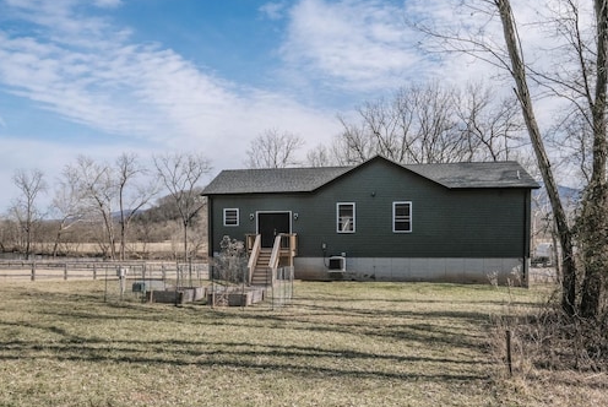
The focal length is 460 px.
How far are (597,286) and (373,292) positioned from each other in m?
8.27

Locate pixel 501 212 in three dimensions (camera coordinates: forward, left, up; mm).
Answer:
(19044, -7860, -370)

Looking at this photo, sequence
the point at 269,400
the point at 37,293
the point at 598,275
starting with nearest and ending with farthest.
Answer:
the point at 269,400, the point at 598,275, the point at 37,293

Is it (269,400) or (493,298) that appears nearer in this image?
(269,400)

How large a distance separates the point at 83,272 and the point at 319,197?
1316cm

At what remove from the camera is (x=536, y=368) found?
7031 mm

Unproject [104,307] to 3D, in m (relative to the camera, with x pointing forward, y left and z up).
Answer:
(11.68, 5.15, -2.68)

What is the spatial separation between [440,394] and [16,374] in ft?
17.7

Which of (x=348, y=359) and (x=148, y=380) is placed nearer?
(x=148, y=380)

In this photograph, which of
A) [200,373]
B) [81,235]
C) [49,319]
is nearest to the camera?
[200,373]

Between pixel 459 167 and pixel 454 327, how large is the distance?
1239 centimetres

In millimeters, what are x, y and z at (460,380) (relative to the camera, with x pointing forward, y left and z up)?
(6419, -2104, -2398)

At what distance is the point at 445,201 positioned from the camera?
63.7 feet

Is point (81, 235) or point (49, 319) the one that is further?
point (81, 235)

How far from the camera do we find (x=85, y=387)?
5418 mm

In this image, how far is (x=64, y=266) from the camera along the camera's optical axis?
20.3 m

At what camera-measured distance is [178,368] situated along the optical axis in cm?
644

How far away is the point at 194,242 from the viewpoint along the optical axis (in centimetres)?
4393

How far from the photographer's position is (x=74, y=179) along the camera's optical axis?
138ft

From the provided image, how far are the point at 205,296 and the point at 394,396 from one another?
9095 mm

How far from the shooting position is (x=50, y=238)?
4852 cm

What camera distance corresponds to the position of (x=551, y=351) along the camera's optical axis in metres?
7.58

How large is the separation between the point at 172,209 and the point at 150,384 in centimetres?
5031
